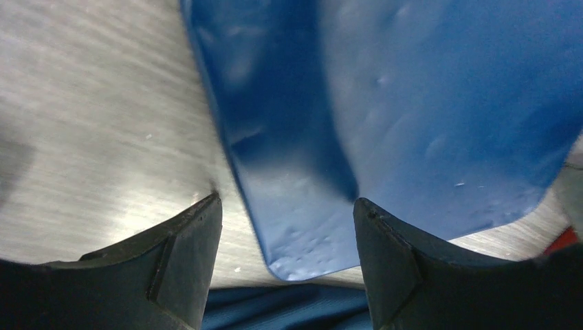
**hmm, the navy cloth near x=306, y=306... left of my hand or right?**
right

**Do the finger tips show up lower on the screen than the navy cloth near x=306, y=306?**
no

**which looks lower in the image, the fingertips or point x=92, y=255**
point x=92, y=255

